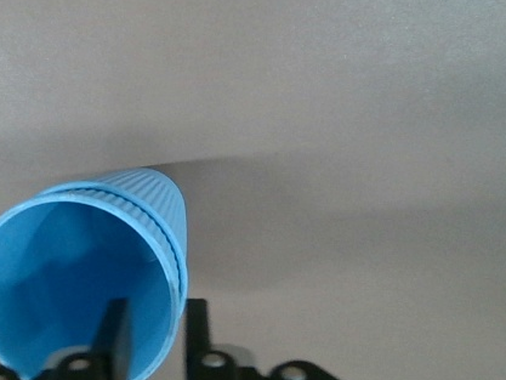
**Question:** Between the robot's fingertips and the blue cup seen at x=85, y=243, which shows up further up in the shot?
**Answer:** the blue cup seen at x=85, y=243

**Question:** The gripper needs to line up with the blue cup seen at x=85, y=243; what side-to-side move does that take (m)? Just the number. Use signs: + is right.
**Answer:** -0.05

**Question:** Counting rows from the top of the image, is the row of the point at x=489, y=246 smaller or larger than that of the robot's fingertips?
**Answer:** smaller

